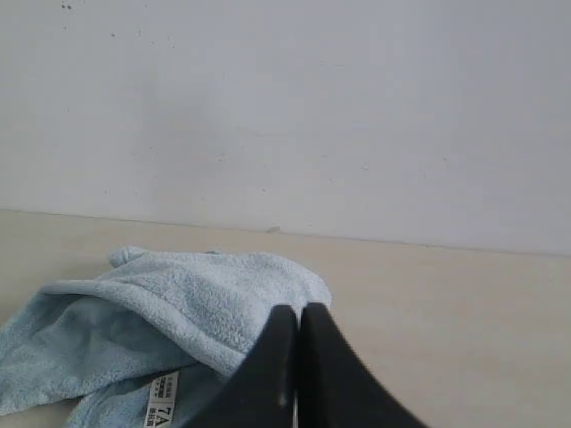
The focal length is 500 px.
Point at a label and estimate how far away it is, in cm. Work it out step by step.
Pixel: (160, 405)
Edges: (149, 398), (173, 402)
Size in the image = sqrt((173 - 149)^2 + (402 - 398)^2) = 24 px
Actual size ≈ 2.0 cm
Depth = focal length * actual size / size in the image = 500 * 2.0 / 24 = 41.7 cm
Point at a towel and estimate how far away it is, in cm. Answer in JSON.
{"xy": [188, 312], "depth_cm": 43.9}
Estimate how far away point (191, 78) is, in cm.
69.5
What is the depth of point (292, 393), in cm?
8.1
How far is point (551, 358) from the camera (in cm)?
46.7
